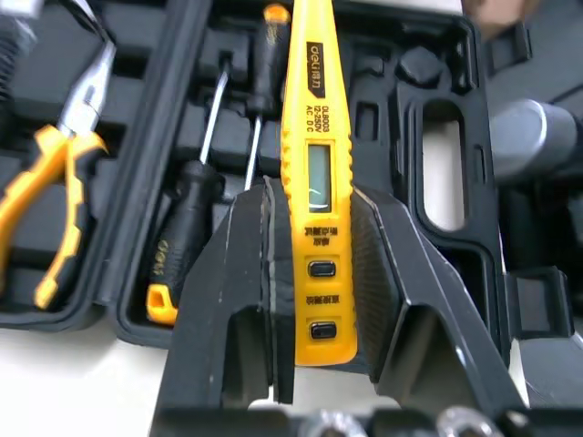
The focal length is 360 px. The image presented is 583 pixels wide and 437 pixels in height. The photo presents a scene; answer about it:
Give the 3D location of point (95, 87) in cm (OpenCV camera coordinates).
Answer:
(-11.9, -7.7, 21.4)

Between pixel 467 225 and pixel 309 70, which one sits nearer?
pixel 309 70

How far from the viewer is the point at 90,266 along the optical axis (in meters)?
0.173

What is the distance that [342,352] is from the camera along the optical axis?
8.5 cm

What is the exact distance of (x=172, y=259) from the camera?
179 millimetres

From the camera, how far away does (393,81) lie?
0.808ft

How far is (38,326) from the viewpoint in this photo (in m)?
0.162

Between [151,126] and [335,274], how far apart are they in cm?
16.0

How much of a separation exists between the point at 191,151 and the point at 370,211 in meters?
0.154

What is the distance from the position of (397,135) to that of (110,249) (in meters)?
0.175

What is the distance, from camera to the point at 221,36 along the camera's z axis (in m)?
0.230

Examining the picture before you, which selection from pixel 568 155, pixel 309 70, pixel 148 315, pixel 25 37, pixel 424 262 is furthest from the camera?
pixel 568 155

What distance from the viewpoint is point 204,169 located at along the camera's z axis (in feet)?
0.657

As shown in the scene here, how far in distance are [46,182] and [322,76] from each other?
17.3cm

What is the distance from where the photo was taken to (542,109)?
13.55 inches

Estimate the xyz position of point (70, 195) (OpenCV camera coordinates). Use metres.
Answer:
(-0.118, -0.011, 0.189)

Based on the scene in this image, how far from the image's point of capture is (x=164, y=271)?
0.176 metres

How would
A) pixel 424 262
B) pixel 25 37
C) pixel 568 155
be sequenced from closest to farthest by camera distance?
pixel 424 262 < pixel 25 37 < pixel 568 155

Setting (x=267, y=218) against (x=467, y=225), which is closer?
(x=267, y=218)

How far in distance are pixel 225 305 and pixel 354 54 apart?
241 millimetres

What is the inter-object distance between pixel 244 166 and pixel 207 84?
6.0 cm

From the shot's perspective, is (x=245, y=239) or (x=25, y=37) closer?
(x=245, y=239)

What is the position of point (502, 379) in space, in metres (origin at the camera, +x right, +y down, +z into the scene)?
(0.033, 0.026, 0.055)
